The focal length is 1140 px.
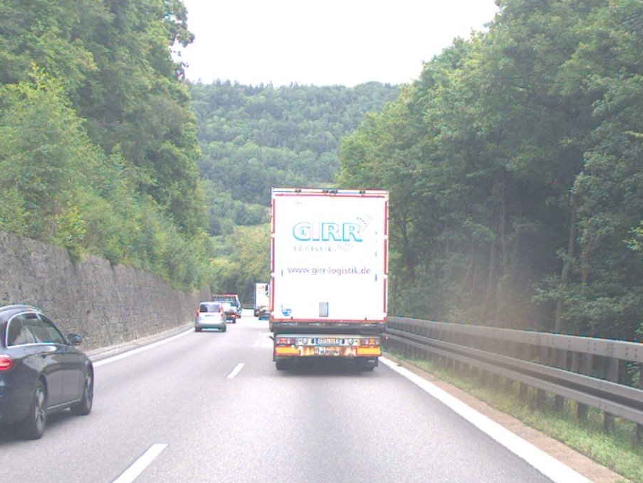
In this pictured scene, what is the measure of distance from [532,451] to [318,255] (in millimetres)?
12193

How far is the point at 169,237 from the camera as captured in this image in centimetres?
6683

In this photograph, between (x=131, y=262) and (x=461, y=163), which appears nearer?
(x=461, y=163)

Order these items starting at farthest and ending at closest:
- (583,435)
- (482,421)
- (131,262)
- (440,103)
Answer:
(131,262) > (440,103) > (482,421) > (583,435)

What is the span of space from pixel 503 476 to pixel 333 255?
13835mm

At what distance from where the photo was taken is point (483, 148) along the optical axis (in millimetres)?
40892

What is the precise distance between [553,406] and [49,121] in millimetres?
19379

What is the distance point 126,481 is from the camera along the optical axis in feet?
33.6

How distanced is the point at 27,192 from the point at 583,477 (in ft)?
76.9

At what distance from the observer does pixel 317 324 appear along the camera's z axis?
24117 millimetres

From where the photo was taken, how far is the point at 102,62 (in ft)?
213

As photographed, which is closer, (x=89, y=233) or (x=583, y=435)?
(x=583, y=435)

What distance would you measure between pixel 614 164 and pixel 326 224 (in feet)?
26.3

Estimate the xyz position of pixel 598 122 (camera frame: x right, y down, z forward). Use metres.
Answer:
(6.93, -2.85, 28.56)

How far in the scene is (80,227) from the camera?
3633 centimetres

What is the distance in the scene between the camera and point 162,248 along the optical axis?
63431 millimetres

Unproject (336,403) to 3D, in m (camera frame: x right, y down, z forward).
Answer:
(0.25, 2.55, 18.75)

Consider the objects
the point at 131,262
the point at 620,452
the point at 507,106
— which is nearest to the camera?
the point at 620,452

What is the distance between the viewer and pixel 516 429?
14.6 meters

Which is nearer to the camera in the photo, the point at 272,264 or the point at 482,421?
the point at 482,421

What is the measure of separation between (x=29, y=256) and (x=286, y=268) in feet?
29.2

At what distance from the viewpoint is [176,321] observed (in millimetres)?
70312

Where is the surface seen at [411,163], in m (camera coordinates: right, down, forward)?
(4.56, -3.76, 58.01)
